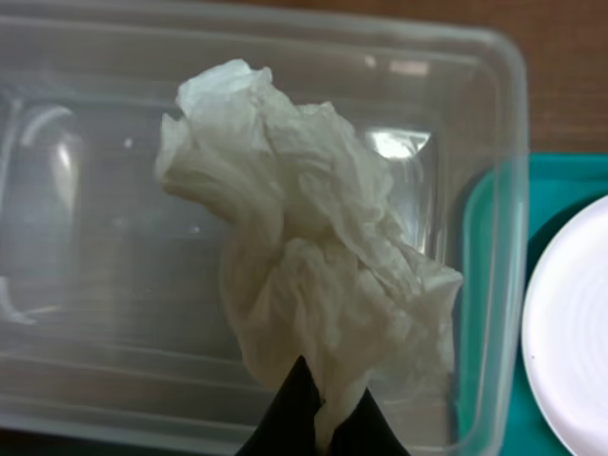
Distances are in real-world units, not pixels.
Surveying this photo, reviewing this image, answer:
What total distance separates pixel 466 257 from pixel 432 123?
9.2 centimetres

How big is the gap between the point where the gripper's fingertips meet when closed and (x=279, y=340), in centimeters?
2.0

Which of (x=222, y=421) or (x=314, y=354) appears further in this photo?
(x=222, y=421)

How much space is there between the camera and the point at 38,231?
0.941 feet

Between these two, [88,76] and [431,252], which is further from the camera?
[88,76]

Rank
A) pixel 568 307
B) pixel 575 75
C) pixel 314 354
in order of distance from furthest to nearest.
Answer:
1. pixel 575 75
2. pixel 568 307
3. pixel 314 354

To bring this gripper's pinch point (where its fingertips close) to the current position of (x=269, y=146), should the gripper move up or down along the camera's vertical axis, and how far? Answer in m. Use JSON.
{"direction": "up", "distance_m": 0.057}

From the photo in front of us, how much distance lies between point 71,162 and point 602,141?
36.1cm

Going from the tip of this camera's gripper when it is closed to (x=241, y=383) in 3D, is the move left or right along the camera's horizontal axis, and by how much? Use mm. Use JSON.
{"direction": "left", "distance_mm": 44}

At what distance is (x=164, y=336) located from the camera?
0.27 meters

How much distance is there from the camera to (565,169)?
0.837 ft

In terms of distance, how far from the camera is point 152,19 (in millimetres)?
250

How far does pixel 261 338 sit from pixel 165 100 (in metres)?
0.22

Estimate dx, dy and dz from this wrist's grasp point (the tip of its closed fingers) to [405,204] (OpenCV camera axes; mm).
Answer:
(63, -49, 171)

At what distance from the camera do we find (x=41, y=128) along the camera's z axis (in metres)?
0.29

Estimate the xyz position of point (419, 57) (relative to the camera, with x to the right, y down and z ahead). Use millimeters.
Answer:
(70, -103, 244)

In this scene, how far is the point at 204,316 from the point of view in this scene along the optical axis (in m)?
0.27

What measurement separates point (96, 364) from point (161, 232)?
95mm

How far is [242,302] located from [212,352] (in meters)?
0.17

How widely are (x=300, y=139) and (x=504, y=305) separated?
0.626ft

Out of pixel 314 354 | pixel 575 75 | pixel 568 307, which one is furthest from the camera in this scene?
pixel 575 75

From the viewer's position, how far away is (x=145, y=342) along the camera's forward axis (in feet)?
0.90

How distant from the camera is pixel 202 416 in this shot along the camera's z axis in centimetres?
26.6

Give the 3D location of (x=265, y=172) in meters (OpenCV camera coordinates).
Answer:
(-0.011, -0.016, 0.119)

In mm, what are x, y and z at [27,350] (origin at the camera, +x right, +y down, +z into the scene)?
(-183, 81, 280)

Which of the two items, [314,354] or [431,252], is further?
[431,252]

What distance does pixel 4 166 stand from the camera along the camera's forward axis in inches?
11.44
